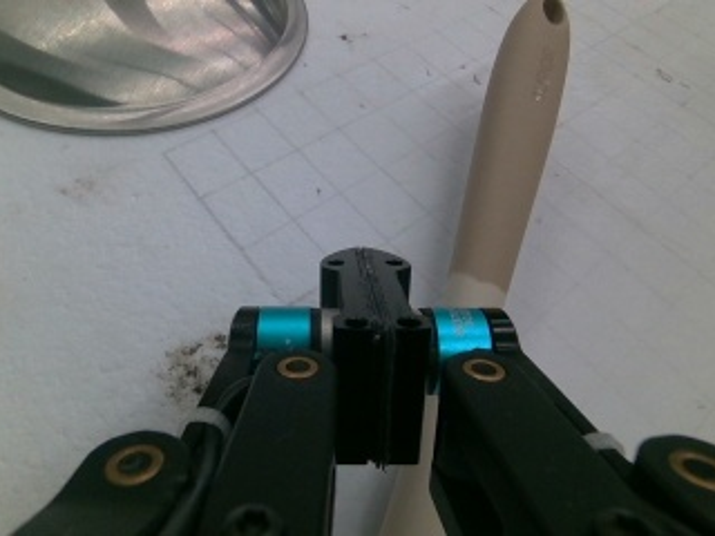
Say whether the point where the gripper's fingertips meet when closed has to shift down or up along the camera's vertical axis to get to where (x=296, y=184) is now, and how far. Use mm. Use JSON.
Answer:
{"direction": "up", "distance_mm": 35}

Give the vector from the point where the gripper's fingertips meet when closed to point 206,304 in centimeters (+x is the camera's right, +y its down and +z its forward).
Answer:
(-4.1, 0.3, 1.9)

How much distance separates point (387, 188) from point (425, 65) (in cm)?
7.4

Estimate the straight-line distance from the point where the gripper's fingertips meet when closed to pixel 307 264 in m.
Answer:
0.04

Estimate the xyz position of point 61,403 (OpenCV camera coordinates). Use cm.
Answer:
(-7.2, 3.3, 11.2)

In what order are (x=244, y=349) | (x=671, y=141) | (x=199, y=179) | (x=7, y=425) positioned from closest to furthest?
(x=244, y=349) → (x=7, y=425) → (x=199, y=179) → (x=671, y=141)

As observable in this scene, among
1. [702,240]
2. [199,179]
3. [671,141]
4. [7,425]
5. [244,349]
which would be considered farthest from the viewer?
[671,141]

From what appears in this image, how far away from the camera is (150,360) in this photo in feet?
0.40

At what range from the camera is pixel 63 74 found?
0.532 feet

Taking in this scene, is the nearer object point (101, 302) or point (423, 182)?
point (101, 302)

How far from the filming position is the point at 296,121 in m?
0.18

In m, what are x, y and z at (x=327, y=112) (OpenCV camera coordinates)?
(-0.012, -0.059, 0.183)

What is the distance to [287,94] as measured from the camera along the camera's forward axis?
18.5 cm

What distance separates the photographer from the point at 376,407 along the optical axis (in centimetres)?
7.3

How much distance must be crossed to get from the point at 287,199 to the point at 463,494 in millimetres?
112

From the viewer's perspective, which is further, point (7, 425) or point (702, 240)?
point (702, 240)

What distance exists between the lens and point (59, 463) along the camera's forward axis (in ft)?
0.34

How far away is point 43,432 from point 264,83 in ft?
0.46

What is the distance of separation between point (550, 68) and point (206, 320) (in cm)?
13.6

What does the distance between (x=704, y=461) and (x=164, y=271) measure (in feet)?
0.41

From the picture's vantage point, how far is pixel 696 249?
177 millimetres

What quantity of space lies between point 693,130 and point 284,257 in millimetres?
183

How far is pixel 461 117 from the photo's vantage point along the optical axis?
0.637 feet

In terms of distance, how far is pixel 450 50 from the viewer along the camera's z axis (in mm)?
217

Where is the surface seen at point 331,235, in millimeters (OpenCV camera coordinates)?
(-8, -10, 153)

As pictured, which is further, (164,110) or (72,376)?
(164,110)

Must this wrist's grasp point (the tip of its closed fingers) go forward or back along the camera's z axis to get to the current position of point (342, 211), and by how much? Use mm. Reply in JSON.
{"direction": "forward", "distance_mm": 45}
